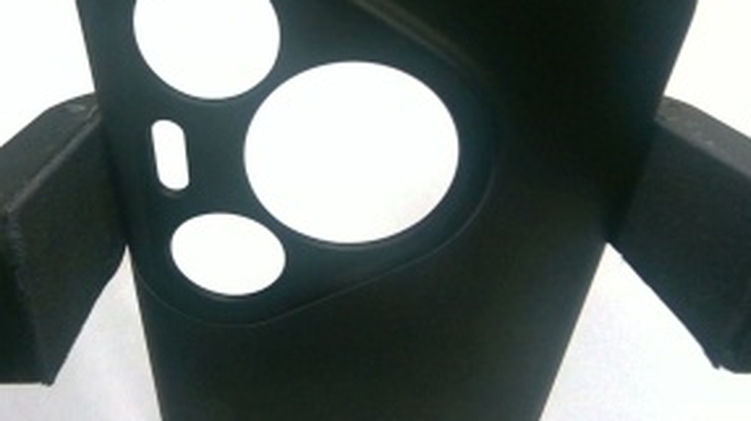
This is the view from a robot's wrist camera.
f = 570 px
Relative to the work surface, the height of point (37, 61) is 0.0 centimeters.
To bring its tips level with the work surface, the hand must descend 11.0 centimeters.
